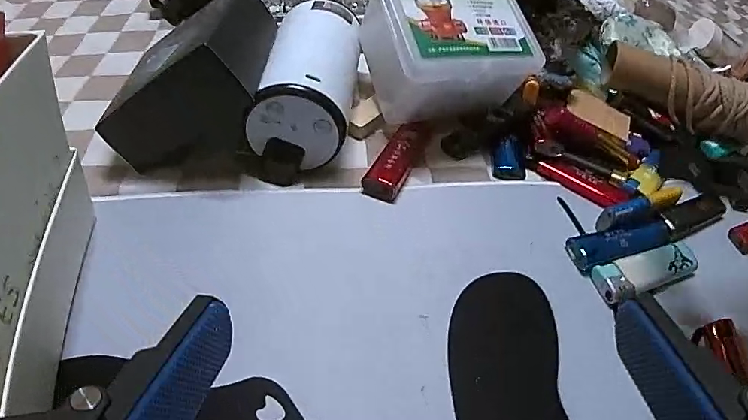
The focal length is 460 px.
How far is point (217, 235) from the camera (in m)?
0.230
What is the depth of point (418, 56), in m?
0.256
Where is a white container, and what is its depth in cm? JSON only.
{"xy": [451, 43], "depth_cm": 26.8}
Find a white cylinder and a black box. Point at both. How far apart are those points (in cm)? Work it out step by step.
White cylinder: at (304, 95), depth ≈ 24.3 cm
Black box: at (183, 101), depth ≈ 22.6 cm
Difference across the image ≈ 6.6 cm
Depth difference = 24.3 - 22.6 = 1.7 cm
Straight-line distance = √(difference across the image² + depth difference²) = √(6.6² + 1.7²) = 6.8 cm
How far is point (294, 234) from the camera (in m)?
0.240
